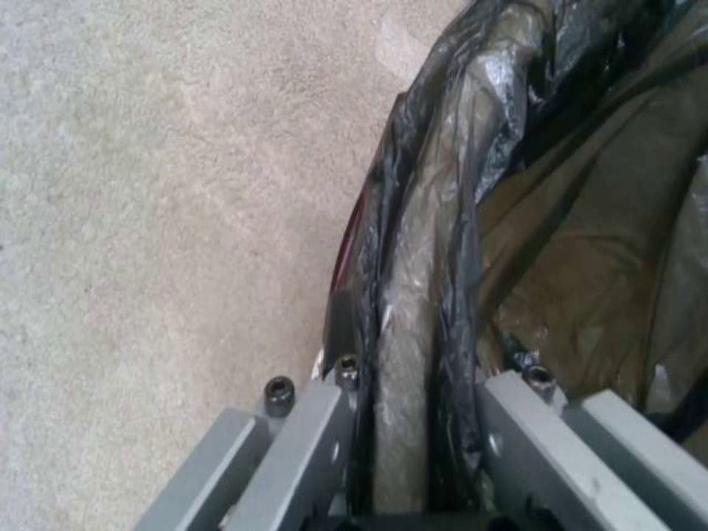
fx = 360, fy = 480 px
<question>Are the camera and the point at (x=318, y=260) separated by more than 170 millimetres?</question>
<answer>yes</answer>
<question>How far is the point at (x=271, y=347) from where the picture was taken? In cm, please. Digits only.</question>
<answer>30</answer>
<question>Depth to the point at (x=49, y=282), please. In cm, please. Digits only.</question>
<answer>26</answer>
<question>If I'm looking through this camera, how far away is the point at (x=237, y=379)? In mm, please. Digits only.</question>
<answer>286</answer>
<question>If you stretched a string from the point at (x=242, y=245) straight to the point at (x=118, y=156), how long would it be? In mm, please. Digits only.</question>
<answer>111</answer>
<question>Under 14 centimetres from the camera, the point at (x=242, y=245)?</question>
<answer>no</answer>
